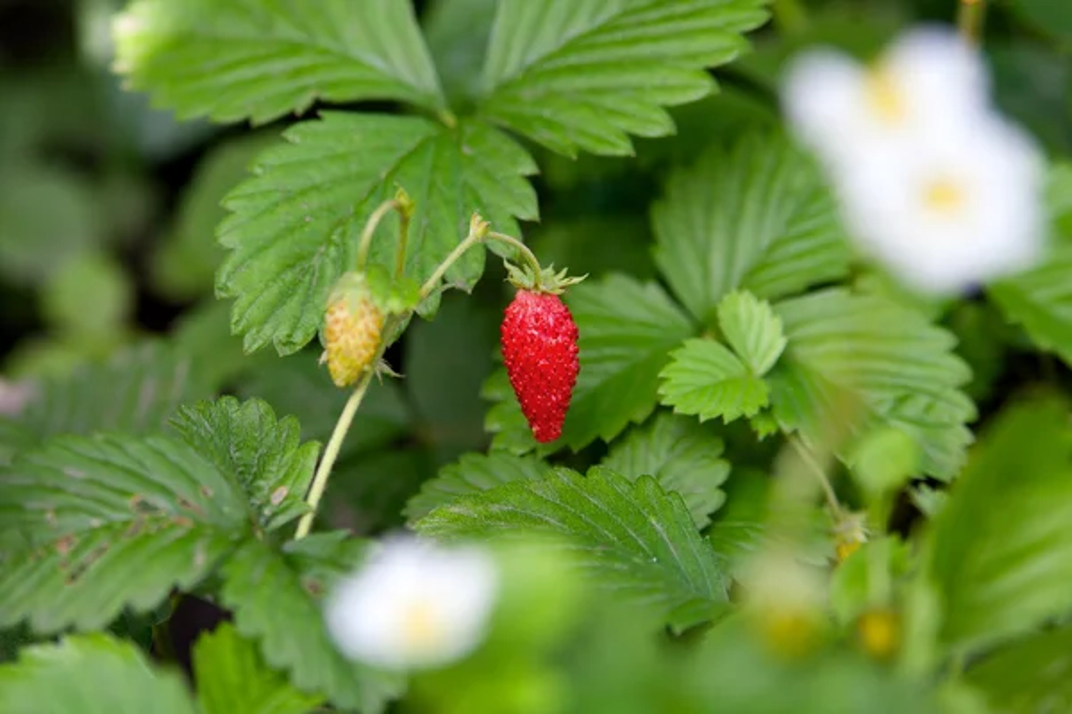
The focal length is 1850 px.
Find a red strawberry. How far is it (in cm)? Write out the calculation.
Position in the image: (540, 359)
Endpoints: (531, 290), (549, 440)
Span in the image = √((549 - 531)² + (440 - 290)²) = 151 px
True span ≈ 1.7 cm
Distance = focal length · true span / span in the image = 1850 · 1.7 / 151 = 20.8 cm
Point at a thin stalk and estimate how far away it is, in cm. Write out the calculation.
Position in the image: (331, 454)
Endpoints: (295, 539), (368, 370)
Span in the image = √((368 - 295)² + (539 - 370)²) = 184 px
True span ≈ 2.0 cm
Distance = focal length · true span / span in the image = 1850 · 2.0 / 184 = 20.1 cm
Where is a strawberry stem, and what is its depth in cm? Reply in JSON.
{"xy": [374, 224], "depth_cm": 19.1}
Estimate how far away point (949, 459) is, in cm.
22.3
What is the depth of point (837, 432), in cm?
22.5
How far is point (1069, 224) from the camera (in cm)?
25.4
